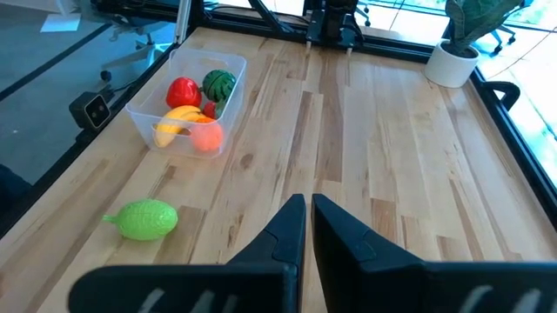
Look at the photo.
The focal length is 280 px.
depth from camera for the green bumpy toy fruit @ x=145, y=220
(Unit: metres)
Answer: 0.32 m
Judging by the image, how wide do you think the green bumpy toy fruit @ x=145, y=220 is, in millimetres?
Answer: 46 mm
